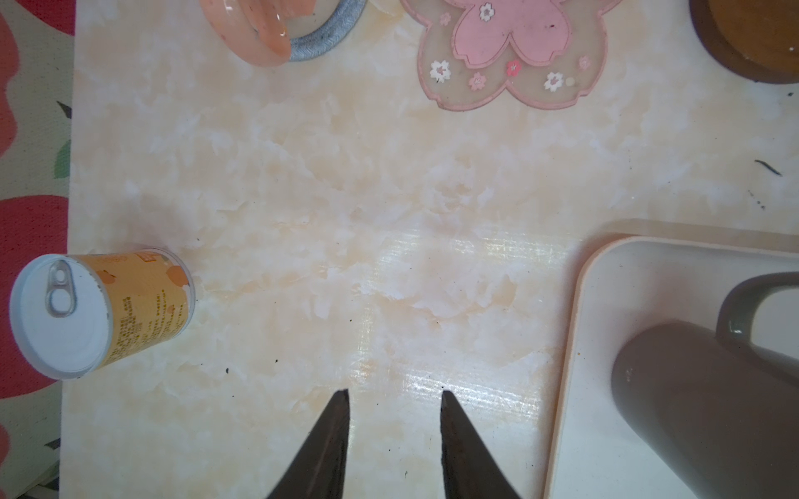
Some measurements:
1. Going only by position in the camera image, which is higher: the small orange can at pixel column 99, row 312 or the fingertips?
the small orange can at pixel column 99, row 312
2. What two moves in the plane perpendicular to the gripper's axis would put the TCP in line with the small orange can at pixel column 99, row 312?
0.179m left, then 0.023m down
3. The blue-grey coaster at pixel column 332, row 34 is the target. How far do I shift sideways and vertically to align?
0.044m left, then 0.123m up
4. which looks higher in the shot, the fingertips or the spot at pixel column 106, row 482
the fingertips
